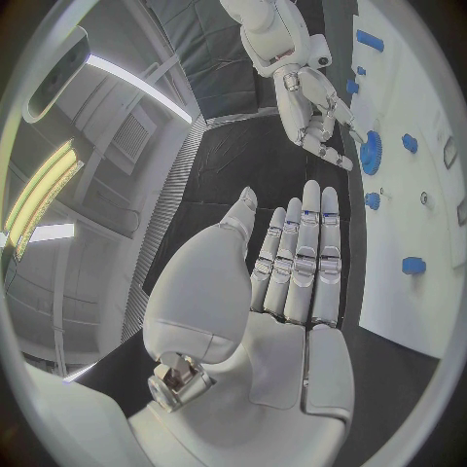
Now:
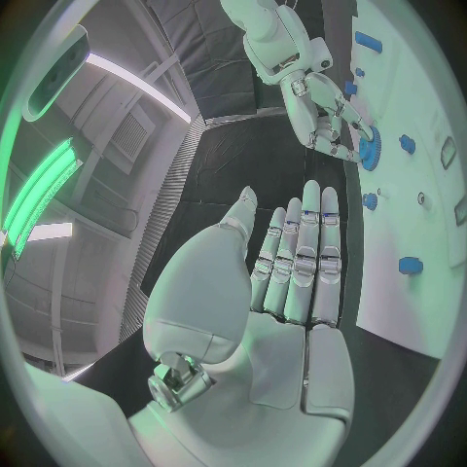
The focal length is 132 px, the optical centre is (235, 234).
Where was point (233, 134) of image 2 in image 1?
[234, 134]
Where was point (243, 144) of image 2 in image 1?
[244, 144]
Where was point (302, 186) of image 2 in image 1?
[302, 186]
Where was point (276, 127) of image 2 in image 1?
[277, 127]
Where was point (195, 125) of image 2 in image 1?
[196, 125]
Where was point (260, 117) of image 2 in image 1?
[261, 116]
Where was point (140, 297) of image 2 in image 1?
[142, 297]
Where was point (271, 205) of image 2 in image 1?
[272, 205]
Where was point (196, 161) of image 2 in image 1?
[197, 162]
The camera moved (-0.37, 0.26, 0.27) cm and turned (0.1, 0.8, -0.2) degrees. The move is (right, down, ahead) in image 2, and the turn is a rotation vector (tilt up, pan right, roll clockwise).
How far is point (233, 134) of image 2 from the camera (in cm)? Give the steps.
Same point in image 1: (234, 134)
Lens distortion: too large to triangulate
Depth ≈ 109.5 cm
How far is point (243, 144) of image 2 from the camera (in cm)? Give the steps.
Same point in image 1: (244, 144)
Lens distortion: too large to triangulate
Depth ≈ 99.9 cm
